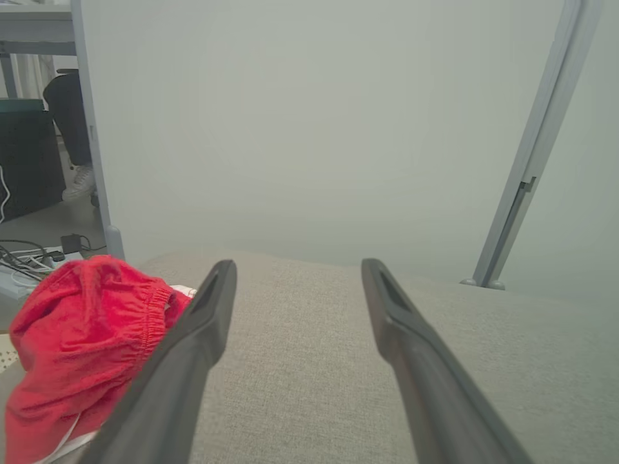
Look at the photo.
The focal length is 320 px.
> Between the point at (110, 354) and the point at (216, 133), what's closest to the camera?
point at (110, 354)
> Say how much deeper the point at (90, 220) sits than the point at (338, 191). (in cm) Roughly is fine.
76
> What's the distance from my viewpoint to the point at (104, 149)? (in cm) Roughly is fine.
79
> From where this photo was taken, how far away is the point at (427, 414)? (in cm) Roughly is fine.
6
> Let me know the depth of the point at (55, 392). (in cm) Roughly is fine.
19
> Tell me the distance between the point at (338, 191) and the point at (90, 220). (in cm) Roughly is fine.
137
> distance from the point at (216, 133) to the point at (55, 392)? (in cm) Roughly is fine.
64
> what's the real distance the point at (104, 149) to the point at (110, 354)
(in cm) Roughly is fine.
75
